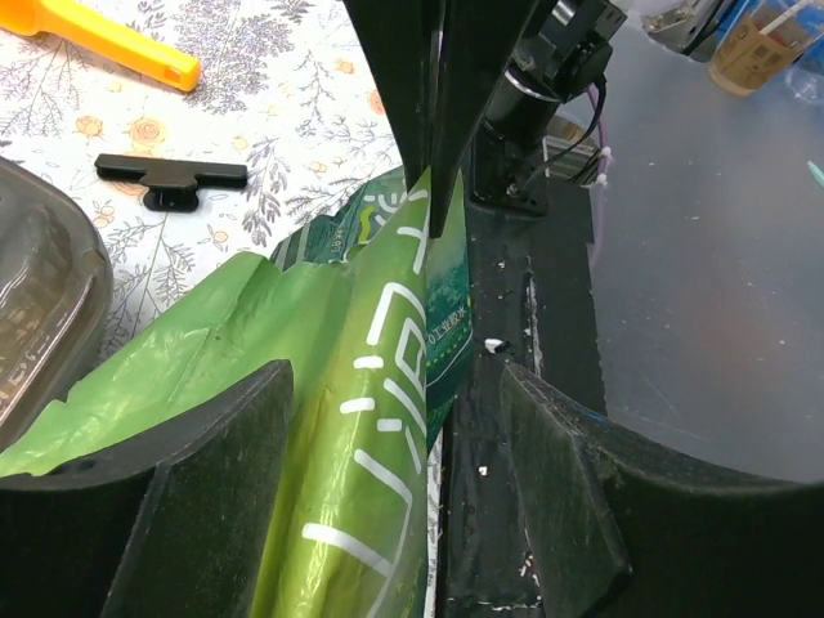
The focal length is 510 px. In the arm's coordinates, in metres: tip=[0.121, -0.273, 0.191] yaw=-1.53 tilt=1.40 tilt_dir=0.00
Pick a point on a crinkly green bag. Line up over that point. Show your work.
Crinkly green bag: at (444, 295)
Spot straight below the gripper: (397, 374)
Gap right in the image ≈ 0.033 m
Gap up in the image ≈ 0.061 m
Image right, in the arm's axes = (cos(yaw), sin(yaw)) = (cos(-1.53), sin(-1.53)) = (0.041, -0.999)
Image up, in the arm's axes = (-sin(yaw), cos(yaw)) = (0.999, 0.041)
Move = gap right × image right + gap up × image up = 0.033 × (0.041, -0.999) + 0.061 × (0.999, 0.041) = (0.062, -0.030) m
New position = tip + move = (0.121, -0.273) + (0.062, -0.030) = (0.183, -0.303) m
Distance to move = √(0.062² + (-0.030)²) = 0.069 m
Lined up before moving (within 0.02 m)? 0.069 ≥ 0.02, so no
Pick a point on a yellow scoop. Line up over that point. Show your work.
Yellow scoop: at (175, 67)
Spot straight below the gripper: (397, 374)
Gap right in the image ≈ -0.145 m
Gap up in the image ≈ 0.295 m
Image right, in the arm's axes = (cos(yaw), sin(yaw)) = (cos(-1.53), sin(-1.53)) = (0.041, -0.999)
Image up, in the arm's axes = (-sin(yaw), cos(yaw)) = (0.999, 0.041)
Move = gap right × image right + gap up × image up = -0.145 × (0.041, -0.999) + 0.295 × (0.999, 0.041) = (0.289, 0.157) m
New position = tip + move = (0.121, -0.273) + (0.289, 0.157) = (0.410, -0.116) m
Distance to move = √(0.289² + 0.157²) = 0.329 m
Lined up before moving (within 0.02 m)? 0.329 ≥ 0.02, so no
